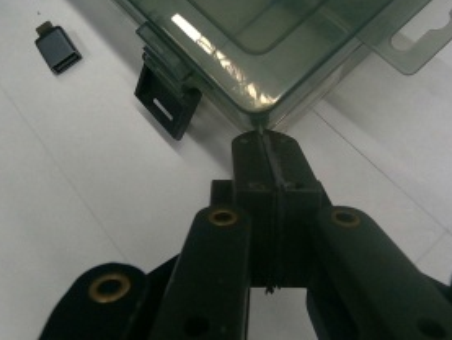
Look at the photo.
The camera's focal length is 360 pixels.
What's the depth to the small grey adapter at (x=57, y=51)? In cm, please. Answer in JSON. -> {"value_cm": 16.1}
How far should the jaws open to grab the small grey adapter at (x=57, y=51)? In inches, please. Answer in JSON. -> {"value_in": 0.6}
